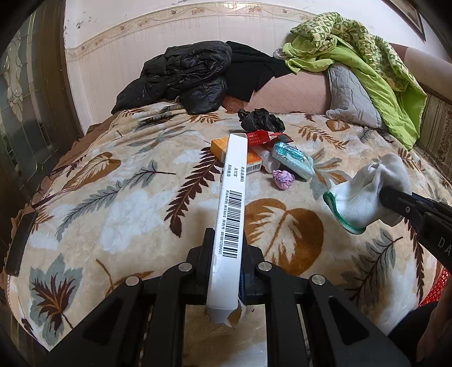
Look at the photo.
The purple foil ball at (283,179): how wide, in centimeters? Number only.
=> 3.3
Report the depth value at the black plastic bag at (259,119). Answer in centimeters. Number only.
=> 34.6
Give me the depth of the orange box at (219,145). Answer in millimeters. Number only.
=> 310
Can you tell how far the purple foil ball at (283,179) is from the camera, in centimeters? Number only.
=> 23.8
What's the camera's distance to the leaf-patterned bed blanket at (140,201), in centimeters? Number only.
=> 22.5
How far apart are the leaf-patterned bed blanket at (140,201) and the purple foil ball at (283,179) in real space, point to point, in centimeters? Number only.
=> 20.6
